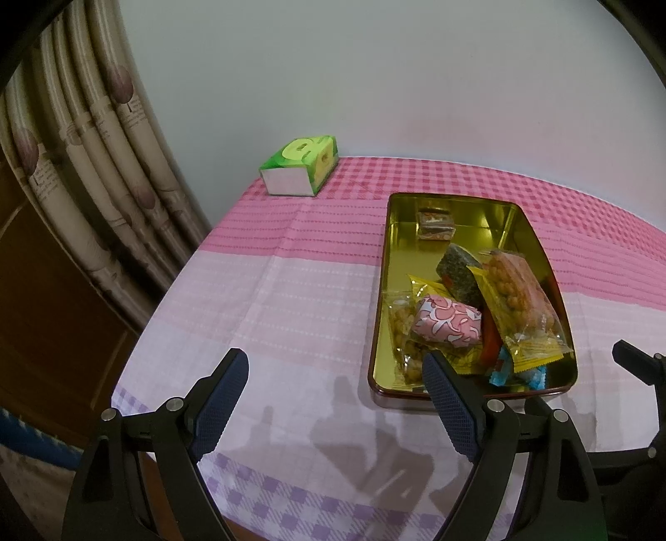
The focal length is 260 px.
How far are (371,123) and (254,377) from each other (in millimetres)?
466

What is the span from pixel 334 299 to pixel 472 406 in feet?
0.684

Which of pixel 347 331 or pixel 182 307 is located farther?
pixel 182 307

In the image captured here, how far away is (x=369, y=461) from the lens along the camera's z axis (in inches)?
6.36

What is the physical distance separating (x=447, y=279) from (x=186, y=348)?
29.2 cm

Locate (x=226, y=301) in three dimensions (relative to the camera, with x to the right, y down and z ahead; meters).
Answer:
(-0.129, 0.024, 0.291)

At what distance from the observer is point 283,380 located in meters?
0.219

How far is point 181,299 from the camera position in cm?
30.5

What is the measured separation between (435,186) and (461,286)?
24.0 cm

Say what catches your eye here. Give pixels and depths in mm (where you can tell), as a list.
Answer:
- pink patterned pack (448,325): 159 mm
- clear peanut pack (516,291)
- gold metal tin (529,233): 227 mm
- small pack (435,225): 283 mm
- green tissue box (300,165): 365 mm
- pink checked cloth (271,291): 289 mm

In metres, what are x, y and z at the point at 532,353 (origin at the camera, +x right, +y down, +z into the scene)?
(0.131, 0.048, 0.126)

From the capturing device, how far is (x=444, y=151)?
1.370 feet

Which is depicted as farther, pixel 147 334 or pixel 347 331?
pixel 147 334

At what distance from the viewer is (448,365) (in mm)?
92

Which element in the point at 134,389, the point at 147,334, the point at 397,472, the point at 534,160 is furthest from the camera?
the point at 534,160

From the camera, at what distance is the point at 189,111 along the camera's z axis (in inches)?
18.65

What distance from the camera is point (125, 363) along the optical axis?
67.4 cm

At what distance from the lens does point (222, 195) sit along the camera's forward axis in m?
0.688
